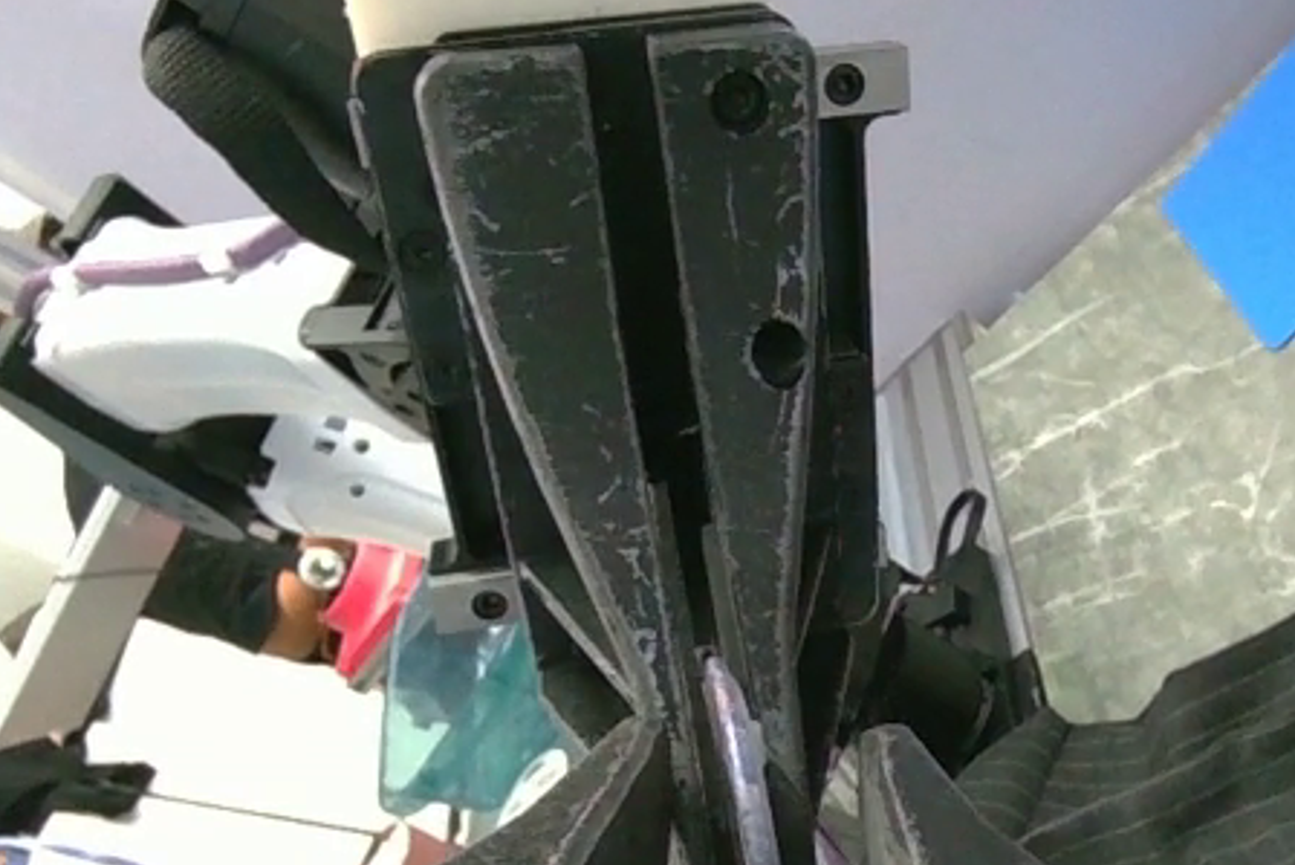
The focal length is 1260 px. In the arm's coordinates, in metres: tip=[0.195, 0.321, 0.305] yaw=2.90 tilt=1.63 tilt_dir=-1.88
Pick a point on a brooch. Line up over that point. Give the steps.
Brooch: pixel (738, 823)
Where the gripper would land: (773, 751)
Error right in the image ≈ -0.008 m
Error up in the image ≈ -0.006 m
Image right, in the arm's axes = (cos(yaw), sin(yaw)) = (cos(2.90), sin(2.90)) = (-0.971, 0.239)
Image up, in the arm's axes = (-sin(yaw), cos(yaw)) = (-0.239, -0.971)
Move = error right × image right + error up × image up = -0.008 × (-0.971, 0.239) + (-0.006) × (-0.239, -0.971) = (0.009, 0.004) m
Goal = tip + move = (0.195, 0.321) + (0.009, 0.004) = (0.204, 0.325) m
Distance to move = √(0.009² + 0.004²) = 0.010 m
Lined up before moving (within 0.02 m)? 0.010 < 0.02, so yes
